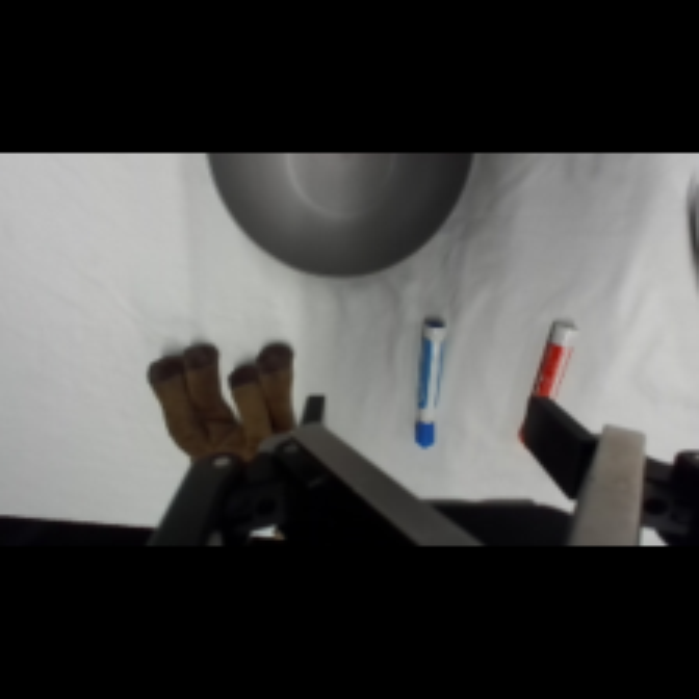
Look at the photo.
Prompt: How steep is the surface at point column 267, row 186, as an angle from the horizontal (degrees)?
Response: 50

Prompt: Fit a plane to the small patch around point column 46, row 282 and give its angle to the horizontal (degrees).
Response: 0

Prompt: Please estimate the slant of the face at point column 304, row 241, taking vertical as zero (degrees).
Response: 31

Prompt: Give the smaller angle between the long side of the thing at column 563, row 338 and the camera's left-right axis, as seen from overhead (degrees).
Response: 84

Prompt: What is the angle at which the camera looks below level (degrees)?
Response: 71

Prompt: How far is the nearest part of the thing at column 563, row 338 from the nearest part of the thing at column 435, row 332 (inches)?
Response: 3.4

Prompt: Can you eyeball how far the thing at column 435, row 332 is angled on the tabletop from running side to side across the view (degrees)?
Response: 90

